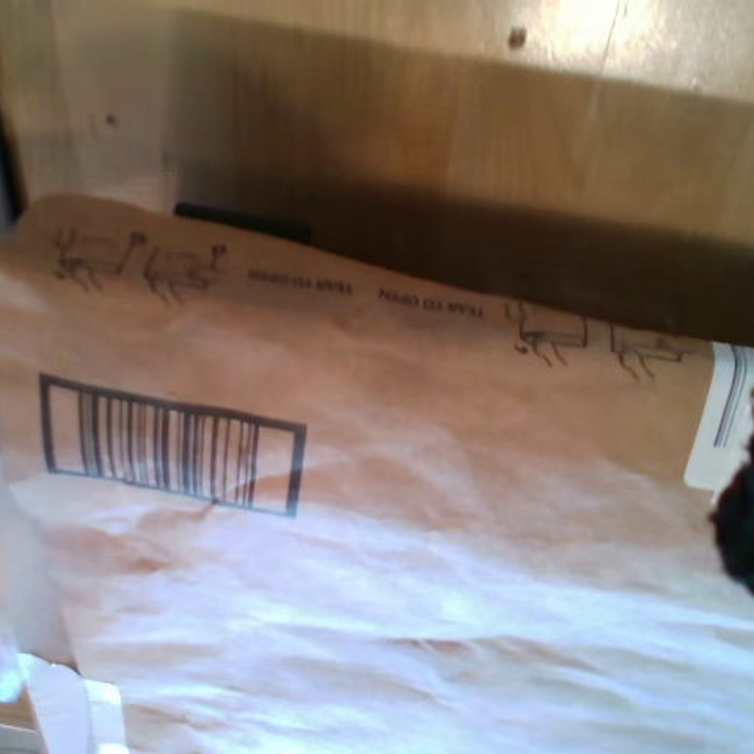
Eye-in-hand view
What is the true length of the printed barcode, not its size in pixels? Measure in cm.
7.3 centimetres
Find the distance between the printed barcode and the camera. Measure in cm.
25.9 centimetres
